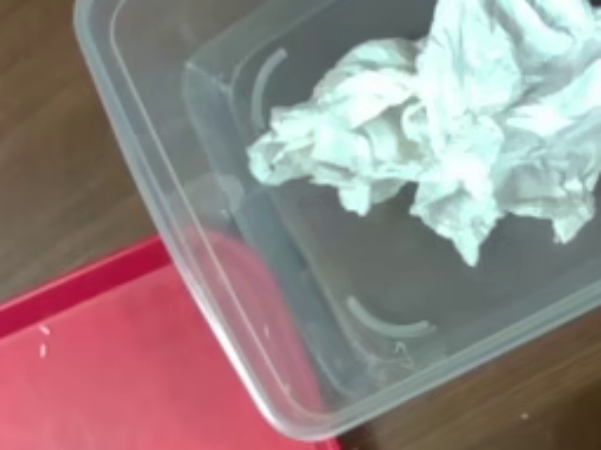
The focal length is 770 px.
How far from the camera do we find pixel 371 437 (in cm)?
34.6

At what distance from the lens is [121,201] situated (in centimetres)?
39.3

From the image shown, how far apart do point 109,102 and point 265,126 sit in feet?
0.325

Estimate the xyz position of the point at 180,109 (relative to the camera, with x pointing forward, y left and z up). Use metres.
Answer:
(0.335, 0.050, 0.049)

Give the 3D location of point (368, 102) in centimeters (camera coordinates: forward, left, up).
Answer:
(31.4, -2.9, 5.0)

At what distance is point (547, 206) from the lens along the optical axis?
29.1 centimetres

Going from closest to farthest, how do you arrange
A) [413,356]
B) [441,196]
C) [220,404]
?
[441,196], [413,356], [220,404]

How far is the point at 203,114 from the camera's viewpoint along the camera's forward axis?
36.4cm

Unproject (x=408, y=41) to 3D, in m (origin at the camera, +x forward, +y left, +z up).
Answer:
(0.322, -0.046, 0.077)

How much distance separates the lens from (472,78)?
0.301 metres

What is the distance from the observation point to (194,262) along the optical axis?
10.51 inches

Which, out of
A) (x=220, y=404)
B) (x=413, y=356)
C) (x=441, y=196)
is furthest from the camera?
(x=220, y=404)

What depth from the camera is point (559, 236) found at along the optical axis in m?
0.287

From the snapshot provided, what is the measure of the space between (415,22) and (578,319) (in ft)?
0.498

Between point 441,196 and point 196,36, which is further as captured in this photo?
point 196,36

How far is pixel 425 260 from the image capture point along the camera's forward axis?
34.0 centimetres

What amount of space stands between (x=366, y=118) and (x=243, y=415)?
15.2 cm

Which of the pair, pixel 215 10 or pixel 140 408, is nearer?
pixel 215 10

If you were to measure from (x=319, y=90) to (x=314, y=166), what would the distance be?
3.2 cm

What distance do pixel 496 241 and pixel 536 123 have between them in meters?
0.059

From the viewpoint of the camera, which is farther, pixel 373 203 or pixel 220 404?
pixel 220 404

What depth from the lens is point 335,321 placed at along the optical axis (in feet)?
1.153

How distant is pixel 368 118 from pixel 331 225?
2.36 inches
